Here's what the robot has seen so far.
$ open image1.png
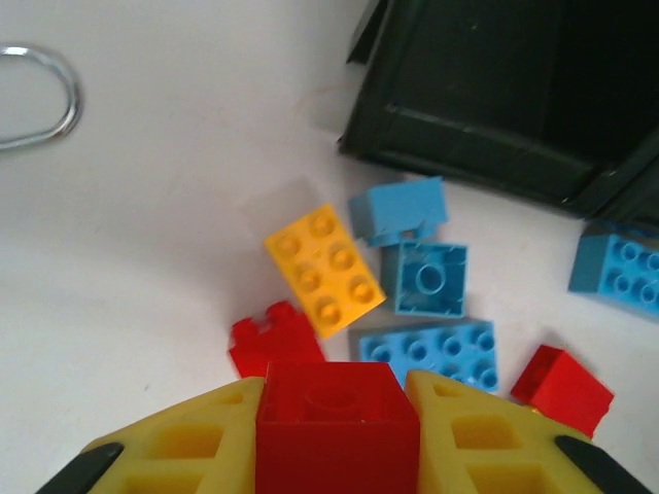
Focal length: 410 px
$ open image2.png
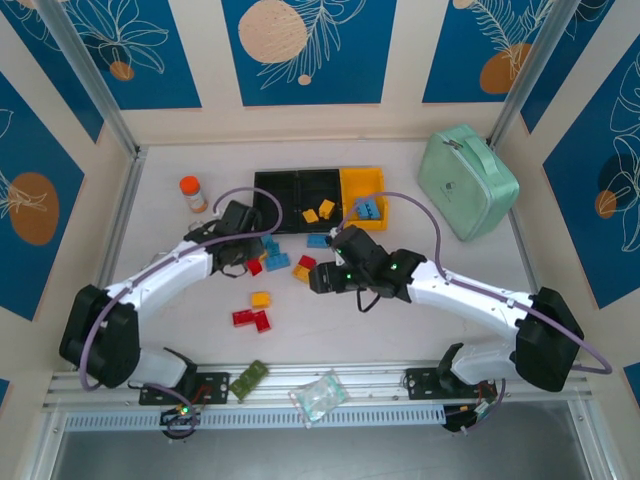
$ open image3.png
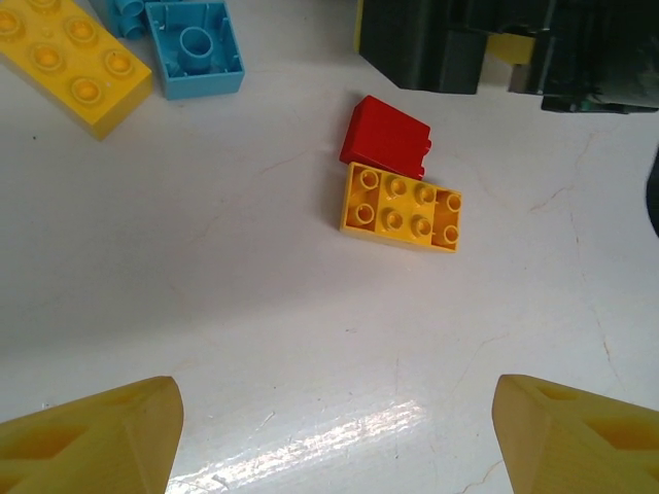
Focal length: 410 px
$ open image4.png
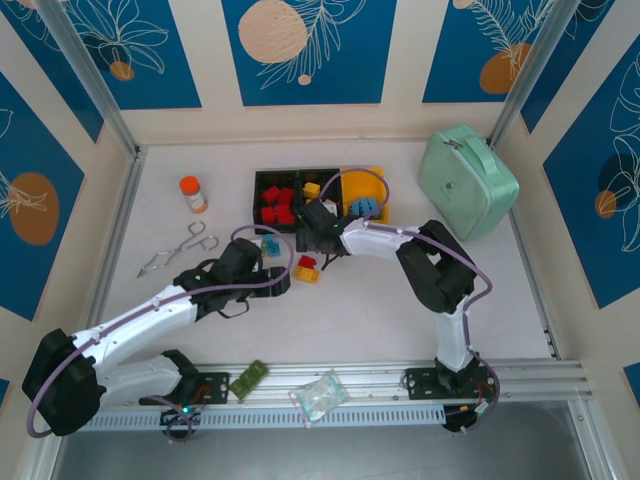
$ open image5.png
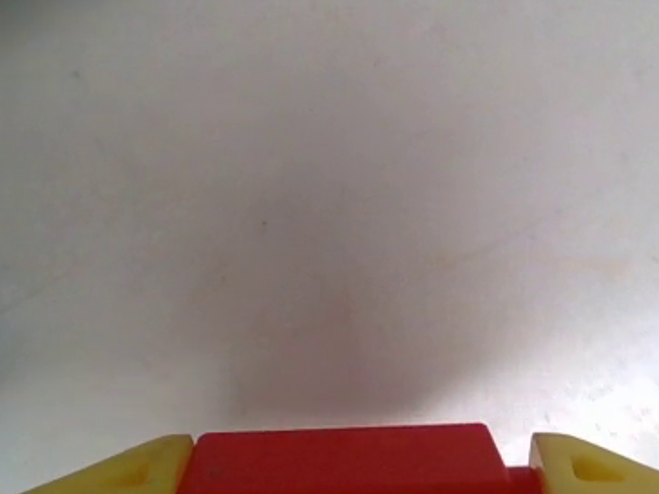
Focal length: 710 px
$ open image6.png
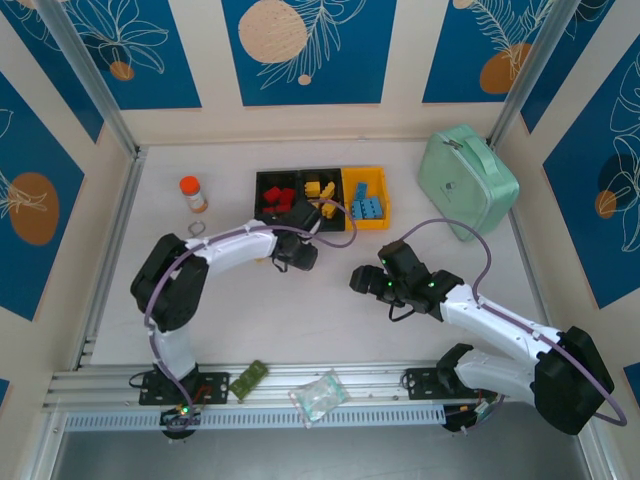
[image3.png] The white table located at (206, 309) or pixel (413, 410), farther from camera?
pixel (413, 410)
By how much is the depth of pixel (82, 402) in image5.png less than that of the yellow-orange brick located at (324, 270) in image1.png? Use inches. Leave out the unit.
1.5
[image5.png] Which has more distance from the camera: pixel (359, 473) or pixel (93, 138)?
pixel (93, 138)
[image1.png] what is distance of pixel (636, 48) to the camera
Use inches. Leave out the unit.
6.6
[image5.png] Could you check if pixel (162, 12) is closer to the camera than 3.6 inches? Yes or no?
No
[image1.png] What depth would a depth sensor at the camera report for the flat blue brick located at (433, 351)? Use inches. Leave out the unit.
6.8
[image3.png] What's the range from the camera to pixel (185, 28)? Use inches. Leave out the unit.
6.4
